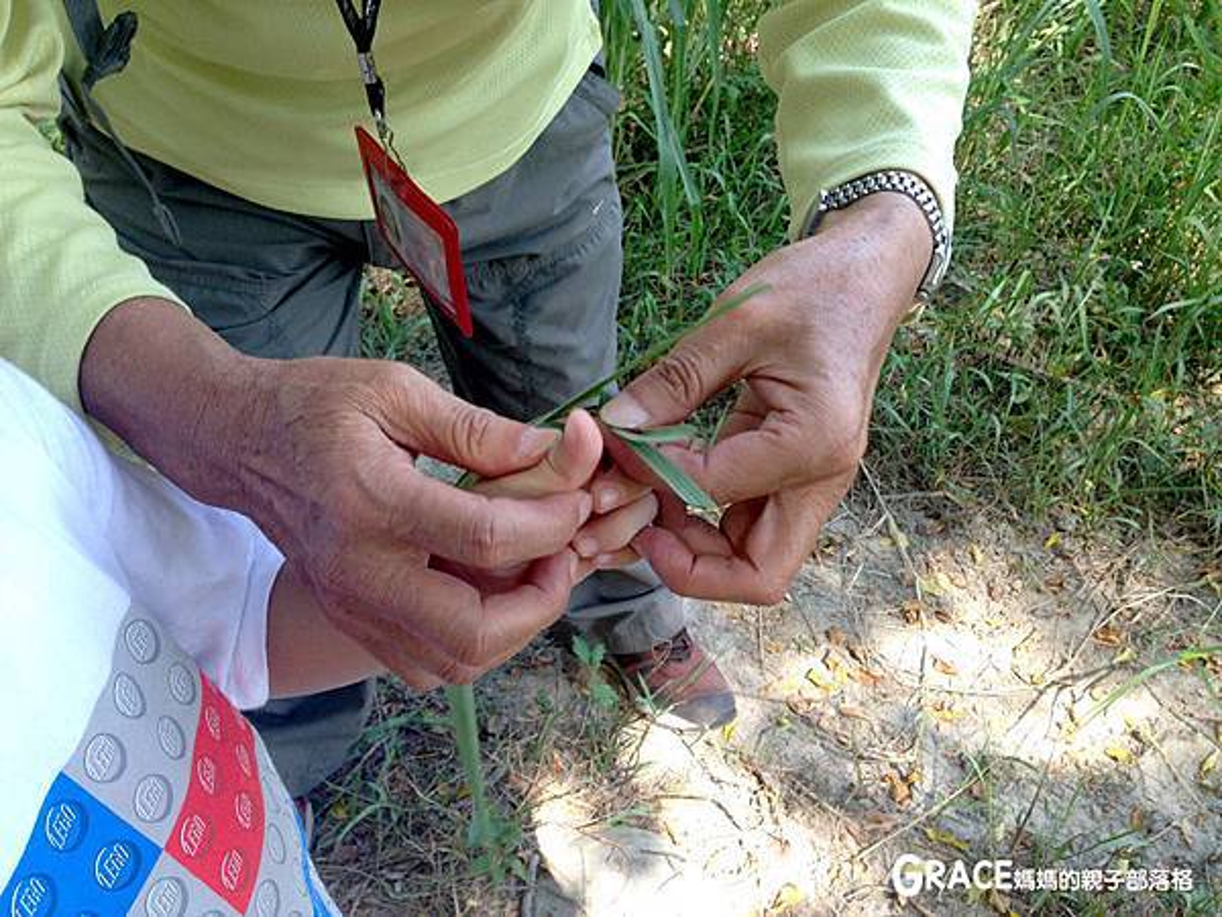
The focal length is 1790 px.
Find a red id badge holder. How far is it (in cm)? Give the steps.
Position in the image: (416, 231)
Edges: (359, 127), (473, 331)
Apparent span = √((473 − 359)² + (331 − 127)²) = 234 px
True span ≈ 12.8 cm
Depth = focal length × true span / apparent span = 1790 × 12.8 / 234 = 97.9 cm
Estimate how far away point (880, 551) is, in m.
1.685
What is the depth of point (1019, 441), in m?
1.744
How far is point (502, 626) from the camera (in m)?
0.910
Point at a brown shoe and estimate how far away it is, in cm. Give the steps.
Position in the image: (679, 681)
Edges: (612, 655), (736, 714)
Apparent span = √((736 − 612)² + (714 − 655)²) = 137 px
True span ≈ 11.8 cm
Depth = focal length × true span / apparent span = 1790 × 11.8 / 137 = 154.2 cm
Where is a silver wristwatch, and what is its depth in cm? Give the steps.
Position in the image: (907, 190)
Edges: (844, 184), (950, 251)
Apparent span = √((950 − 844)² + (251 − 184)²) = 125 px
True span ≈ 7.3 cm
Depth = focal length × true span / apparent span = 1790 × 7.3 / 125 = 104.5 cm
